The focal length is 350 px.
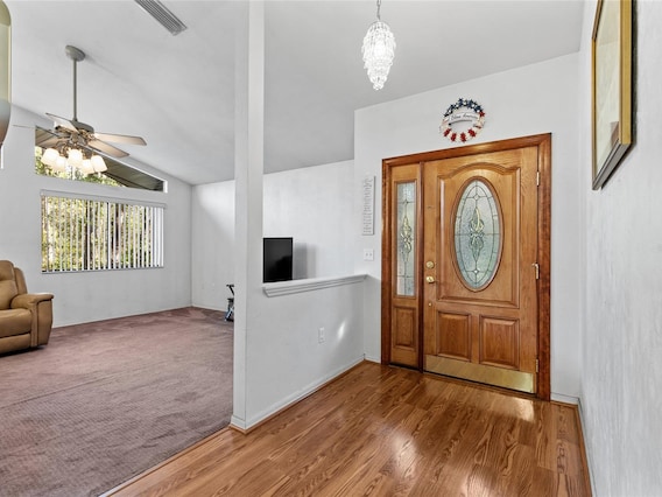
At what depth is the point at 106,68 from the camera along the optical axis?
3754 mm

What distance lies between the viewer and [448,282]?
320 cm

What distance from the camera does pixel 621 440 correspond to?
106 cm

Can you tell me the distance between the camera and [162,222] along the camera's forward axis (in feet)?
21.8

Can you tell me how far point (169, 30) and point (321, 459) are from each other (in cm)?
346

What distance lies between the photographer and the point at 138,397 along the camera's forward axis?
111 inches

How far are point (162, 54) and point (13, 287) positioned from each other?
3.54m

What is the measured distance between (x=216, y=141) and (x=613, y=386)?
4974 millimetres

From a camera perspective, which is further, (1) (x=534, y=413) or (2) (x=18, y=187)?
(2) (x=18, y=187)

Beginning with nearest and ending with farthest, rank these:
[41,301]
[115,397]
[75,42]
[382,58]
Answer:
[382,58] → [115,397] → [75,42] → [41,301]

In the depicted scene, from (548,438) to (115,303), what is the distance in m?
6.25

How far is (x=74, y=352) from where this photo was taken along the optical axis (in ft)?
13.1

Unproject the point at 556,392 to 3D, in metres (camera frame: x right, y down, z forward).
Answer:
(1.74, 1.11, 2.73)

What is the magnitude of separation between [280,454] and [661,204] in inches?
81.0

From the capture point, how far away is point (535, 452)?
2.06 m

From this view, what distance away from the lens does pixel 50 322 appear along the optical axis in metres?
4.24

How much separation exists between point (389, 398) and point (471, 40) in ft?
9.15

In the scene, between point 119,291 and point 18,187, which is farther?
point 119,291

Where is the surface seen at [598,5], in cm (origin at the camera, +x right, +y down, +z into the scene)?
(116, -106, 154)

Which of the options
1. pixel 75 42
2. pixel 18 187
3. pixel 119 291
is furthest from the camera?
pixel 119 291

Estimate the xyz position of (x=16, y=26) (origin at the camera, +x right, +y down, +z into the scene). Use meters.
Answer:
(-2.90, -2.05, 3.20)

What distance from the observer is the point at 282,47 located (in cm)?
298

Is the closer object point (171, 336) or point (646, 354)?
point (646, 354)
